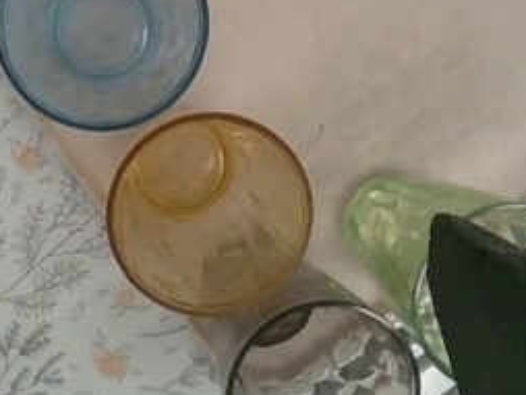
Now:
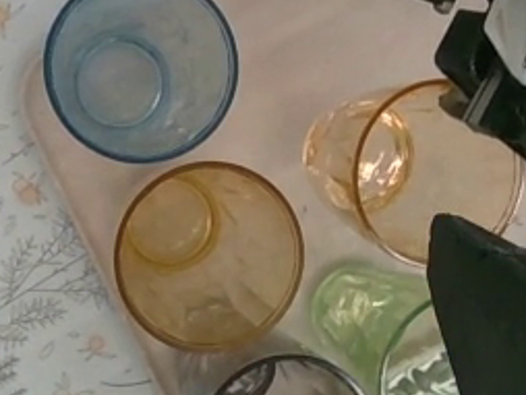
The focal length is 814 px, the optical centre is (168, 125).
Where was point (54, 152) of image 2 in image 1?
hidden
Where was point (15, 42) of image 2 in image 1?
out of view
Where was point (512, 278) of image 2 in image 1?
on the gripper
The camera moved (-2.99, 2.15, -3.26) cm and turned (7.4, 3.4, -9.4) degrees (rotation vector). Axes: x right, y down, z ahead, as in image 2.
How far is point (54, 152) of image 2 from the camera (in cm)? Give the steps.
Same point in image 1: hidden, so can't triangulate
Depth by eye: about 47.8 cm
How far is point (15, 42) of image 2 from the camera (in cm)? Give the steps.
Same point in image 1: out of view, so can't triangulate
Depth by eye: about 48.0 cm
